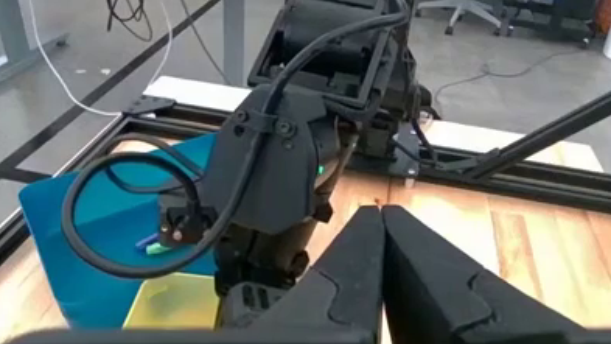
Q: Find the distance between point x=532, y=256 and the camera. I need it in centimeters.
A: 60.4 cm
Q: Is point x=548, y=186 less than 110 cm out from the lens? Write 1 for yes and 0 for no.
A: 1
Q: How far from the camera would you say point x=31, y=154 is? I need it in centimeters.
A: 219.5 cm
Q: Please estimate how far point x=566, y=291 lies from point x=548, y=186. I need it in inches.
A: 7.4 in
